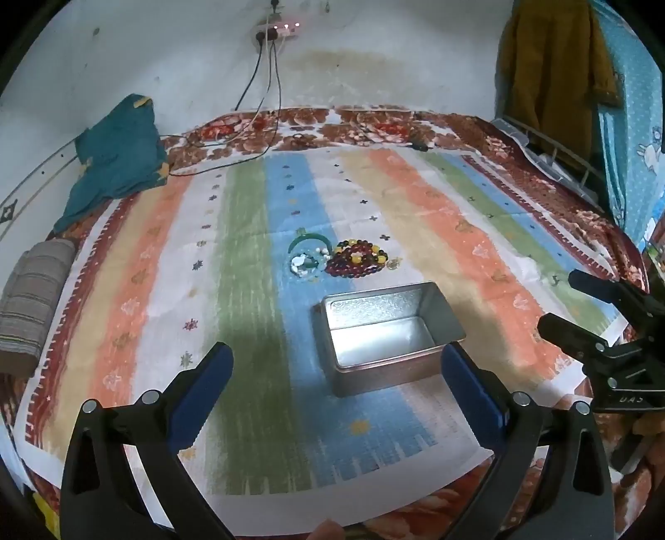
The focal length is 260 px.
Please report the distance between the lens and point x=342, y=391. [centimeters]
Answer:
roughly 24.6 centimeters
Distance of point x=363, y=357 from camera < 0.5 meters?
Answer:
yes
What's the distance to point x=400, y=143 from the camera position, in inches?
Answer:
roughly 33.1 inches
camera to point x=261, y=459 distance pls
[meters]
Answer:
roughly 0.194 meters
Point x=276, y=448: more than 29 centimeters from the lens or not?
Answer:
no
